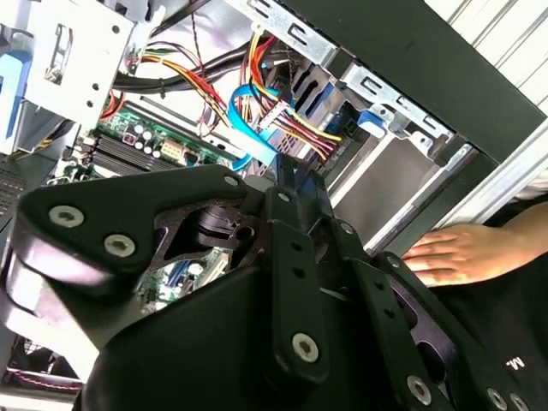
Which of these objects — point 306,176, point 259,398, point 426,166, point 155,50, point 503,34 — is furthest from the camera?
point 503,34

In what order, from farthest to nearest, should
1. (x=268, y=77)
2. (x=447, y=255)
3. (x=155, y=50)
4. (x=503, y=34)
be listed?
1. (x=447, y=255)
2. (x=503, y=34)
3. (x=268, y=77)
4. (x=155, y=50)

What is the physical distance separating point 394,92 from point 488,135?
6.8cm

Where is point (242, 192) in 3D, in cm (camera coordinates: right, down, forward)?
(-1.0, -0.4, 11.0)

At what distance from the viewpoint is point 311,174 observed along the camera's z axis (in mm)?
154

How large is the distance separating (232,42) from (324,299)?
0.917 ft

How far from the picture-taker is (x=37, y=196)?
0.069 meters

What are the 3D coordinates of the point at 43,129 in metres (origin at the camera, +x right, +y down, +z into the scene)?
(-0.144, -0.046, 0.210)

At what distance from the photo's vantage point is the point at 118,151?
0.334 meters

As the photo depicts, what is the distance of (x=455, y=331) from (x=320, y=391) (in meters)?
0.054

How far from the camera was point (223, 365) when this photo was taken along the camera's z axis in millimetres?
62

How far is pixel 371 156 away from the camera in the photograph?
0.220 metres

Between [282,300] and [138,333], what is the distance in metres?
0.029

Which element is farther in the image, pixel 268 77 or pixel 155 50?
pixel 268 77

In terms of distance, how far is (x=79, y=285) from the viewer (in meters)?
0.066

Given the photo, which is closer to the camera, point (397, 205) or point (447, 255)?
point (397, 205)

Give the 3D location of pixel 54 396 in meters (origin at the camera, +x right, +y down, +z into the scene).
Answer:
(-0.208, 0.183, 0.319)

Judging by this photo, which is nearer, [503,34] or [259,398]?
[259,398]

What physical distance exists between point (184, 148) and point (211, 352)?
304 mm

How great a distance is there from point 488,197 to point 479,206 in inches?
0.68

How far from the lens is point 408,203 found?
9.05 inches

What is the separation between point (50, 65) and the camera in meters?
0.159

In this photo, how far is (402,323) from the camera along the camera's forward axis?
0.276ft
